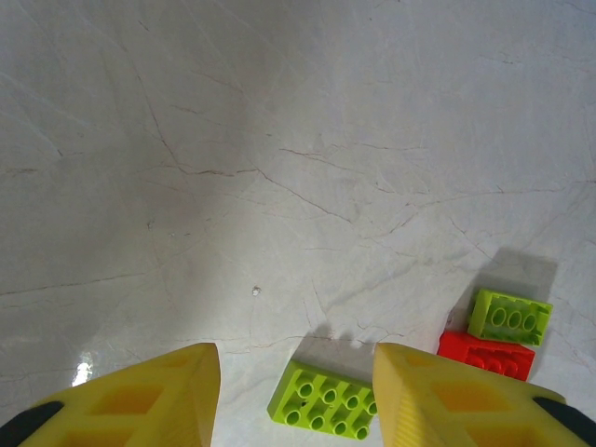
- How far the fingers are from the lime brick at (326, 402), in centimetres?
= 12.0
